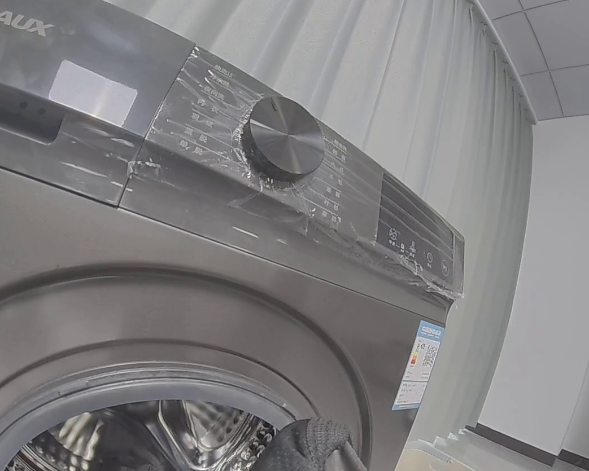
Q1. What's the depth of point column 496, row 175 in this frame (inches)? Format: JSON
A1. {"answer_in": 66.5}

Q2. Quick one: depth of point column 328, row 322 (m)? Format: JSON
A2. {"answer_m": 0.231}

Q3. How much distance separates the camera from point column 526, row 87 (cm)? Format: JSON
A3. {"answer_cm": 209.2}

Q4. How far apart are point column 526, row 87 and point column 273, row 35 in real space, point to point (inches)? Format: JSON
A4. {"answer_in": 102.9}

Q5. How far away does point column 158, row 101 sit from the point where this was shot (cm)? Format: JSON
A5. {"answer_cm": 15.9}

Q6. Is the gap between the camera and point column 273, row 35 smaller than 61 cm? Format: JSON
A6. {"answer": false}

